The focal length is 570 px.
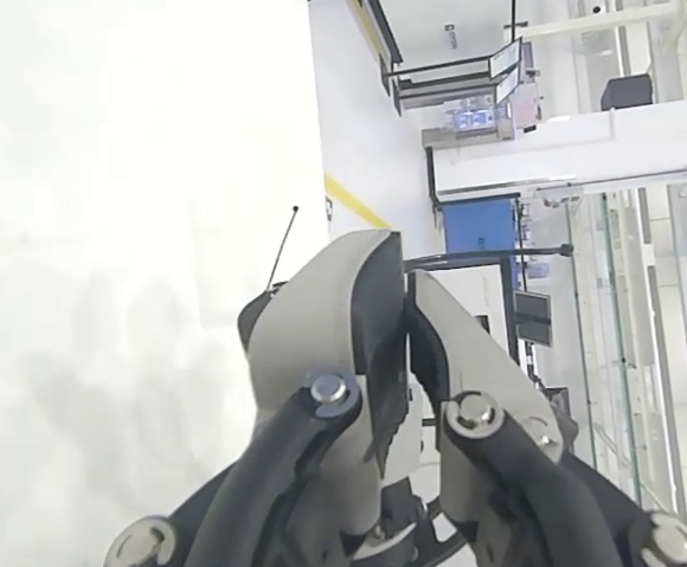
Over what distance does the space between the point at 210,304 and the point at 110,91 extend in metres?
0.15

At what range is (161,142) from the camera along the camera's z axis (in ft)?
1.22

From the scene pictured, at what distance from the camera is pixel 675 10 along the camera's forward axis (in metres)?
3.99

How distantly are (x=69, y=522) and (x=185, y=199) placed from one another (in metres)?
0.21

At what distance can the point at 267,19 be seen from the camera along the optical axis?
21.54 inches

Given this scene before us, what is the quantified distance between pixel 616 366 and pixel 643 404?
393mm

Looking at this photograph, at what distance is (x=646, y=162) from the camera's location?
2.94 m

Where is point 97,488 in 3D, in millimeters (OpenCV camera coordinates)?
(-124, 104, 291)

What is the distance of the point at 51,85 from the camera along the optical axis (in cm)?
28.8

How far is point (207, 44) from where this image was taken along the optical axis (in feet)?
1.44

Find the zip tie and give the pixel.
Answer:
(283, 246)

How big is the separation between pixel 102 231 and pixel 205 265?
0.327ft

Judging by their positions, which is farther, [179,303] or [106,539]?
[179,303]

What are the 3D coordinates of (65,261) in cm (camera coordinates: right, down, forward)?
(-13.8, -1.2, 28.5)

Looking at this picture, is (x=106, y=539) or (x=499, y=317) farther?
(x=499, y=317)

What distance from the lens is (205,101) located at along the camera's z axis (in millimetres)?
428

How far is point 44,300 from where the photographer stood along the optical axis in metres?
0.27

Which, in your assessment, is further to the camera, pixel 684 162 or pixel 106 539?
pixel 684 162
